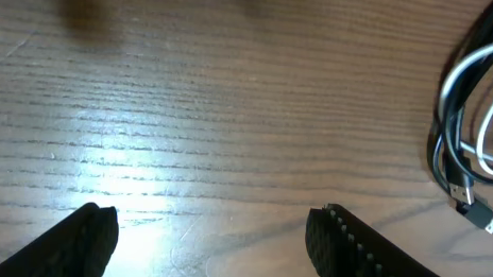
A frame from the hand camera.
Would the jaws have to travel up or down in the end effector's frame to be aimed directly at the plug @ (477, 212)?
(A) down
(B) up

A

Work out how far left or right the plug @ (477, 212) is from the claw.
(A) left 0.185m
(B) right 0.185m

B

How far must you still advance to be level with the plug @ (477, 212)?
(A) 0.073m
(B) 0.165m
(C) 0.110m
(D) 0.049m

C

